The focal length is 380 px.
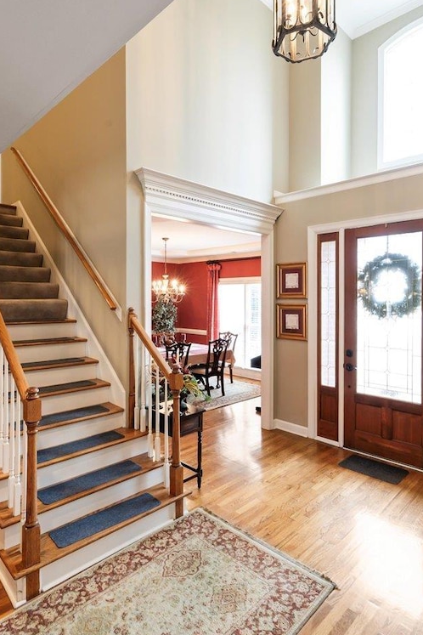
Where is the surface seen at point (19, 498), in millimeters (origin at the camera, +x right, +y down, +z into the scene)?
(-1123, 1051, 2193)

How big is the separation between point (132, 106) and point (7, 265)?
2.24 meters

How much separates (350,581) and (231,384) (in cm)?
515

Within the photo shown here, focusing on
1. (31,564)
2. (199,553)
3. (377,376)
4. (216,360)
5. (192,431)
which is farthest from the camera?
(216,360)

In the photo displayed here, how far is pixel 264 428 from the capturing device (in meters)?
4.80

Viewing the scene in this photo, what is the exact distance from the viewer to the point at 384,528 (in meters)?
2.81

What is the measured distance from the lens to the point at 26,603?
2.05 metres

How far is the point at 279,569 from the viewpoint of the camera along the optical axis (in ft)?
7.66

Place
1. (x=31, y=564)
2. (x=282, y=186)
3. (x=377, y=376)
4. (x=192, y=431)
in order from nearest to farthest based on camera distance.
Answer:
(x=31, y=564), (x=192, y=431), (x=377, y=376), (x=282, y=186)

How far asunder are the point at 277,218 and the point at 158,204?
1909mm

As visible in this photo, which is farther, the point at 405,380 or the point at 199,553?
the point at 405,380

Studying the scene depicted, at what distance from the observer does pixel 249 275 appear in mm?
8774

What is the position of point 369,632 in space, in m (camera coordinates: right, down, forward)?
(0.78, 1.56, 1.94)

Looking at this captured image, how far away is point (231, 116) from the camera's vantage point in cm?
411

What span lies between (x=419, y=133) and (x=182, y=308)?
7.07 m

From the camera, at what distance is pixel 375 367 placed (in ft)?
13.1

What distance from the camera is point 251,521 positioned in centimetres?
283

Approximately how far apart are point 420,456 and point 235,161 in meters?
3.55

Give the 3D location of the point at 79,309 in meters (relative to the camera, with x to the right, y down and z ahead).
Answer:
(-1.36, -0.08, 3.83)

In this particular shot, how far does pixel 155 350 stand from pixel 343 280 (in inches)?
93.2

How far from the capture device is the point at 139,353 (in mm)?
3214

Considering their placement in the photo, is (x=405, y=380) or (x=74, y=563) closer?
(x=74, y=563)

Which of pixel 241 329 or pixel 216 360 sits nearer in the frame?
pixel 216 360
